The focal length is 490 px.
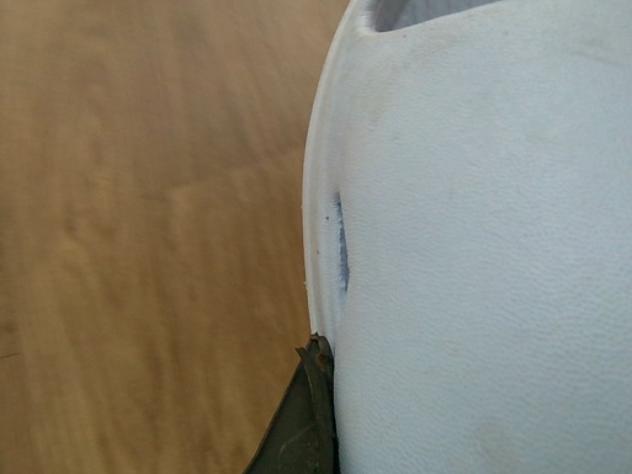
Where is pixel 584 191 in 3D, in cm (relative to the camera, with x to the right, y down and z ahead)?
(3.4, -0.6, 6.3)

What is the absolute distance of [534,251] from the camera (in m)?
0.06

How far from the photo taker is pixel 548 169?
64 millimetres

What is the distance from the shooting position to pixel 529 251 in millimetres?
63

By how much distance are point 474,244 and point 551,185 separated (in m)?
0.01

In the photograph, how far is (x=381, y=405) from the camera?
0.07m

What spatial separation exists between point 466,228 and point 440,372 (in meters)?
0.02

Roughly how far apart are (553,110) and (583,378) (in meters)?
0.03

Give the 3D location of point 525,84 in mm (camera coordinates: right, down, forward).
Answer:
(28, -21, 68)

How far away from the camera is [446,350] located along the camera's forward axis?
0.07 metres

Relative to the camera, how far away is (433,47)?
76mm

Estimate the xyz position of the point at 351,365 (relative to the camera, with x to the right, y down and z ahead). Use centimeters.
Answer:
(0.5, 1.9, 7.4)

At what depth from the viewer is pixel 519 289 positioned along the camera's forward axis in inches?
2.47

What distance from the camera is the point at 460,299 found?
0.07 meters

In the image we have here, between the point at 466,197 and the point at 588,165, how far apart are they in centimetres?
1.5

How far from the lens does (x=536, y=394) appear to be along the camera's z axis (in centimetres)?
6.0

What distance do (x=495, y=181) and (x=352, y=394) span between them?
0.119ft
